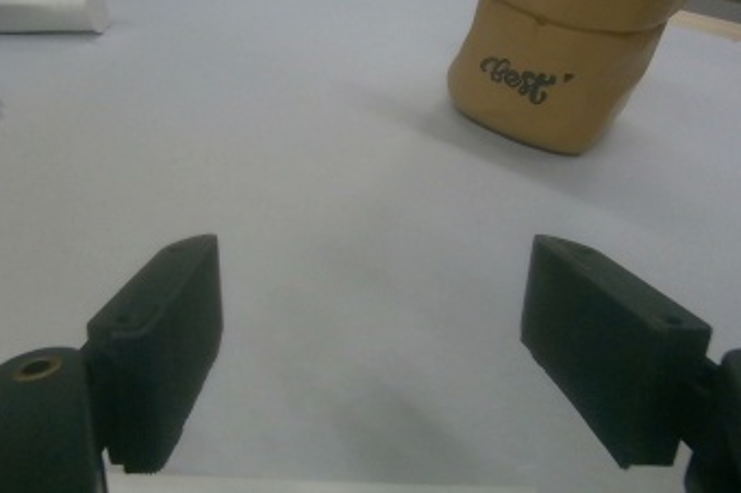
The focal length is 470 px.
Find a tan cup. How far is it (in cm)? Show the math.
Location: (548, 68)
Opposite edges: (476, 8), (644, 70)
Size in the image = sqrt((644 - 476)^2 + (70 - 8)^2) = 179 px
Real size ≈ 7.2 cm
Distance = focal length * real size / size in the image = 470 * 7.2 / 179 = 18.9 cm
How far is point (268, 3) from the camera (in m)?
0.346
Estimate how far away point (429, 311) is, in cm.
16.0
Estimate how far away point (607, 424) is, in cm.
7.6
